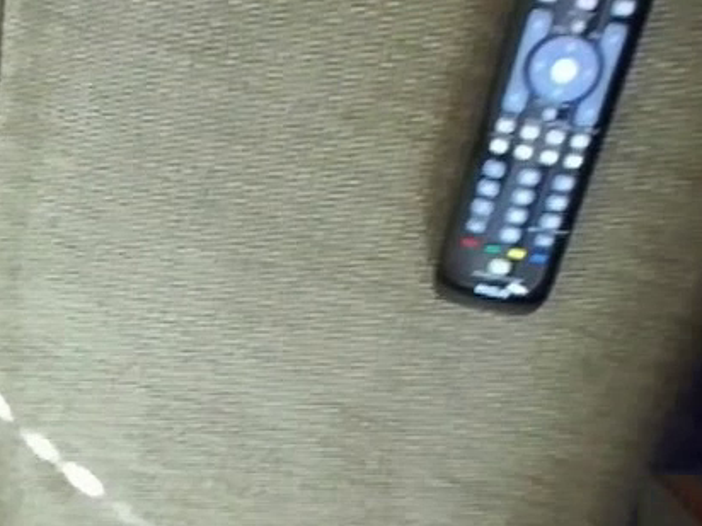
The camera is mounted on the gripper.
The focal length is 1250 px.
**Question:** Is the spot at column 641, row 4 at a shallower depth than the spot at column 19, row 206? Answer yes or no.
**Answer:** Yes.

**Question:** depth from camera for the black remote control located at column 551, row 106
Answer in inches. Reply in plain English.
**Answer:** From the lens, the black remote control located at column 551, row 106 is about 21.0 in away.

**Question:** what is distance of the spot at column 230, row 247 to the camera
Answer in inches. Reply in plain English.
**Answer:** The range from the camera to the spot at column 230, row 247 is 23.6 in.

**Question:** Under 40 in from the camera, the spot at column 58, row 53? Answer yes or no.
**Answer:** Yes.

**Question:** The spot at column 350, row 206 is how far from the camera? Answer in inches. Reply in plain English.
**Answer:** Relative to the camera, the spot at column 350, row 206 sits at a depth of 23.0 in.

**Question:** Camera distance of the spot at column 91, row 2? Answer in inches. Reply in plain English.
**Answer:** The distance from the camera to the spot at column 91, row 2 is 22.0 in.

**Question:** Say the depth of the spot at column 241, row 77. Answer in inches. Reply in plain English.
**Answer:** The spot at column 241, row 77 appears at a camera distance of 22.3 in.

